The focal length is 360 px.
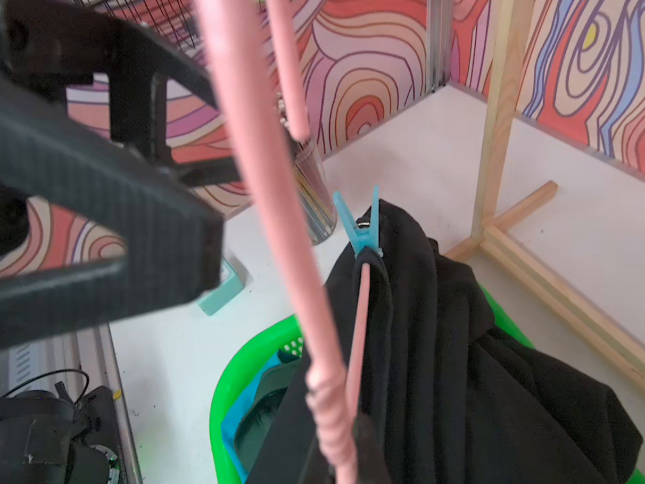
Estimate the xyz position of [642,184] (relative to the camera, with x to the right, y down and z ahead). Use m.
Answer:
(0.452, -0.076, 0.467)

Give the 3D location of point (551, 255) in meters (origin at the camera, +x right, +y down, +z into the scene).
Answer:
(0.294, 0.016, 0.435)

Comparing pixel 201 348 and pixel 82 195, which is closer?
pixel 82 195

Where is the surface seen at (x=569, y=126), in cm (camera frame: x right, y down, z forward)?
(41.3, -18.0, 56.1)

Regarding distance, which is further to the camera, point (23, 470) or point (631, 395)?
point (631, 395)

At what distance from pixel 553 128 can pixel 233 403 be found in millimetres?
631

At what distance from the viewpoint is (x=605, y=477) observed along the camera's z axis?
211mm

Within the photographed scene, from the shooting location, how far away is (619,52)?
0.45m

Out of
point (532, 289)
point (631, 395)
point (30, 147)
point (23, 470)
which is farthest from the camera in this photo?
point (532, 289)

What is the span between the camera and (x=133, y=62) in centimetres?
15.4

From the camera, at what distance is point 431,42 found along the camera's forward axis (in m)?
0.69

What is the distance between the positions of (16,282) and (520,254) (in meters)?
0.44

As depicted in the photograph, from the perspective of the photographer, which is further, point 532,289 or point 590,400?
point 532,289

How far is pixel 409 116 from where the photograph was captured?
667 mm

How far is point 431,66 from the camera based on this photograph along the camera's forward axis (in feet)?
2.34

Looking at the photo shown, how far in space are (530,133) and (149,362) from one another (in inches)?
25.87

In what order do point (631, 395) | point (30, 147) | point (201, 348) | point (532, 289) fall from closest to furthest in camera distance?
point (30, 147)
point (631, 395)
point (532, 289)
point (201, 348)

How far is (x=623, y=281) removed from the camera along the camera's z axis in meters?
0.40

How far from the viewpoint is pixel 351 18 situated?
58.4 centimetres

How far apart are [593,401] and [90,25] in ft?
1.10

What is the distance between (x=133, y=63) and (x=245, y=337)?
1.191ft

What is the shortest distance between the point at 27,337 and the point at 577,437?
0.29m

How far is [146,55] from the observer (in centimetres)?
15.3
